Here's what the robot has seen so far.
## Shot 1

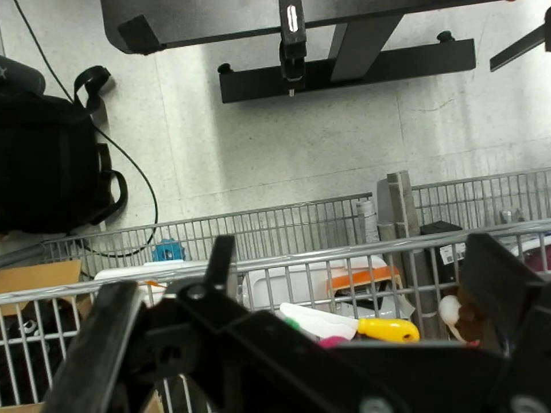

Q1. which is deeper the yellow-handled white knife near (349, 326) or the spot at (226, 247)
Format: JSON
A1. {"estimate": "yellow-handled white knife near (349, 326)"}

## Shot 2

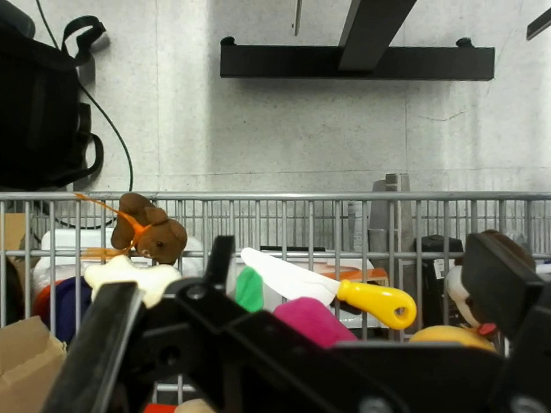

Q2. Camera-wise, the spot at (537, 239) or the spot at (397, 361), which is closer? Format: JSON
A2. {"estimate": "spot at (397, 361)"}

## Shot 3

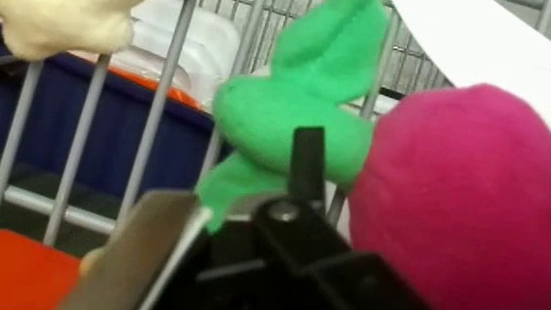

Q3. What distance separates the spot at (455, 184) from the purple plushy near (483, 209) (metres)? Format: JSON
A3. {"estimate_m": 0.009}

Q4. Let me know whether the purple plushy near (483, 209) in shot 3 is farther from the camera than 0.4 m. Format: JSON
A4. {"estimate": false}

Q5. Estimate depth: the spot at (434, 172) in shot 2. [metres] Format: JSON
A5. {"estimate_m": 1.027}

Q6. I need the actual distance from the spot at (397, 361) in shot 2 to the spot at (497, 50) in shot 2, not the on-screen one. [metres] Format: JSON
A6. {"estimate_m": 1.133}

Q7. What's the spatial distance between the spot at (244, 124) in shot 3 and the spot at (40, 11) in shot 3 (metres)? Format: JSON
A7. {"estimate_m": 0.064}

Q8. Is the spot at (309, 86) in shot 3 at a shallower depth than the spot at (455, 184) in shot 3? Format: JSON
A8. {"estimate": false}

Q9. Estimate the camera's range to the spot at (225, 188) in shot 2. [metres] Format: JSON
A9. {"estimate_m": 1.039}

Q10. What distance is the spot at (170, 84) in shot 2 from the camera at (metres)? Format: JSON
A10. {"estimate_m": 1.041}

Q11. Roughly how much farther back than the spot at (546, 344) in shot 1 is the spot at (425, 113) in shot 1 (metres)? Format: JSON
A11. {"estimate_m": 1.003}

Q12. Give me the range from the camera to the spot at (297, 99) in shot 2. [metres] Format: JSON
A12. {"estimate_m": 1.036}

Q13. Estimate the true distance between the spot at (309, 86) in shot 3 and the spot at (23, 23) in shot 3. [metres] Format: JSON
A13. {"estimate_m": 0.079}

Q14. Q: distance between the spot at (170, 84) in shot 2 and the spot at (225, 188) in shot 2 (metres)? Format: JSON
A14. {"estimate_m": 0.291}

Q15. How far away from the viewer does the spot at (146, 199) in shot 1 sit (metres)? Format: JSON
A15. {"estimate_m": 1.134}

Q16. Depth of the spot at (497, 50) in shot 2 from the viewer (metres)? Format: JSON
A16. {"estimate_m": 1.018}

